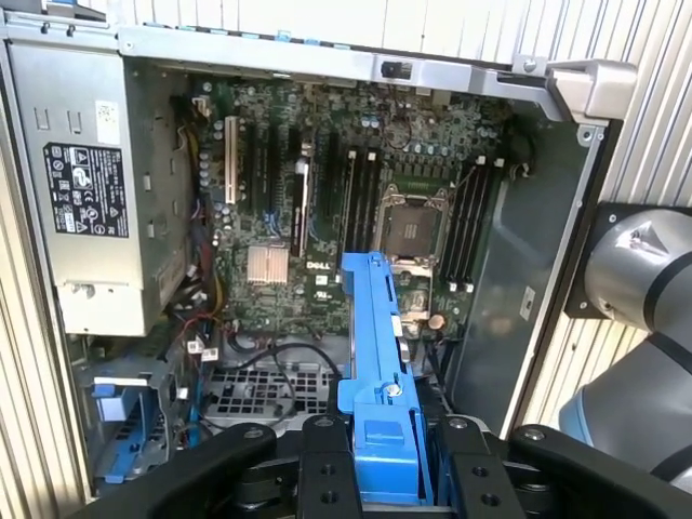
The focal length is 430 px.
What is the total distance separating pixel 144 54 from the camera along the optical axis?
26.3 centimetres

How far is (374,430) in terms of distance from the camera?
0.407 ft

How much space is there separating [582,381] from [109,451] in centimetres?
62.9

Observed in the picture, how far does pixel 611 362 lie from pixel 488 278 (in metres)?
0.29

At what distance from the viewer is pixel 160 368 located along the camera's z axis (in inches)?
15.89

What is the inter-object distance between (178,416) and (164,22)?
392 mm

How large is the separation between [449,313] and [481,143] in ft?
0.68

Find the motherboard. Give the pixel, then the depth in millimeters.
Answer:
[325, 249], 486 millimeters

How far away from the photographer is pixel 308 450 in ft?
0.34

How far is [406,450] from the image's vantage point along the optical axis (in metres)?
0.12

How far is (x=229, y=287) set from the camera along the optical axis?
1.626ft

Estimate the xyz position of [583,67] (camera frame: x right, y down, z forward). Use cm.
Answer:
(17.0, -14.1, 30.2)

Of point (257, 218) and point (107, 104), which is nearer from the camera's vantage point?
point (107, 104)

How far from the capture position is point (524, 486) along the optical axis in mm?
109

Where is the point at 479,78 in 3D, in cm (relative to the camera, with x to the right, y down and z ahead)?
(9.2, -12.8, 29.1)

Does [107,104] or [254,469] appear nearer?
[254,469]

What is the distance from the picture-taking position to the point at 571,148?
13.35 inches

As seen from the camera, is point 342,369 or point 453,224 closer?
point 453,224
